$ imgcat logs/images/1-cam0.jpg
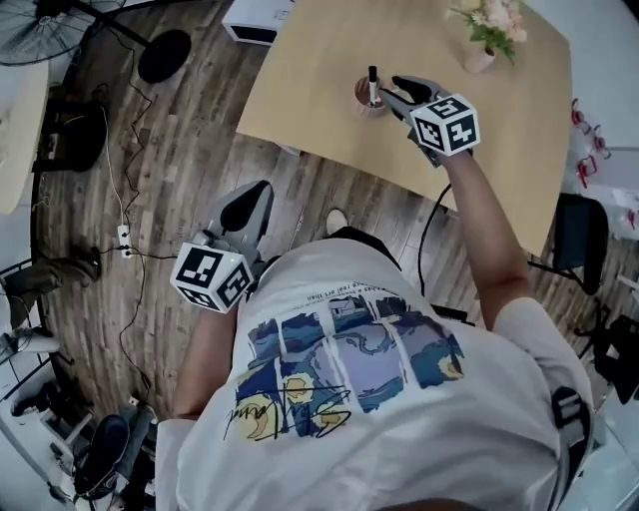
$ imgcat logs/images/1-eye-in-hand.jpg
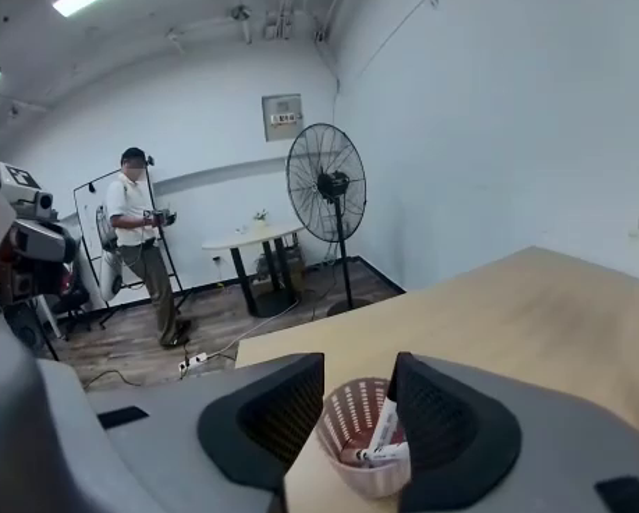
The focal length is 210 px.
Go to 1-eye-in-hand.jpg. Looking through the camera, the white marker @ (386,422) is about 5.6 in away.
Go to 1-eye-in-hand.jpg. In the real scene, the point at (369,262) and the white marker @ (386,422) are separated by 93.0 in, point to point.
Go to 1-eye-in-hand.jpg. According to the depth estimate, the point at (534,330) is 9.6 in from the camera.
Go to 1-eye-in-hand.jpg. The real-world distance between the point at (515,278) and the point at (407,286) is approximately 51.5 in.
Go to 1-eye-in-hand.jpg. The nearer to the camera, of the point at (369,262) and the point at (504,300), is the point at (504,300).
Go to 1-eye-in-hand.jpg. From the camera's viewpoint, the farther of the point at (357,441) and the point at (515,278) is the point at (515,278).
